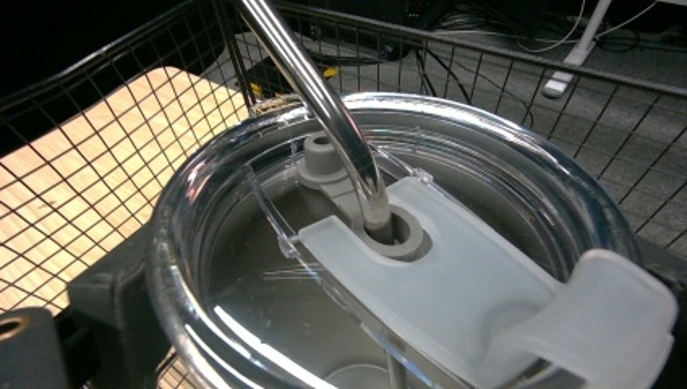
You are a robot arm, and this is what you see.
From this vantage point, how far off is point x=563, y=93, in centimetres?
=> 134.3 centimetres
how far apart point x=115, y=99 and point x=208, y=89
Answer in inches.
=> 4.8 inches
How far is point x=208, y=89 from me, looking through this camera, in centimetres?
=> 43.2 centimetres
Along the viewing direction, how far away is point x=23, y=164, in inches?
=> 14.4 inches
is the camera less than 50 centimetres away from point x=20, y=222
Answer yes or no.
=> Yes
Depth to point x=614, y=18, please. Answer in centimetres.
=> 150.7 centimetres
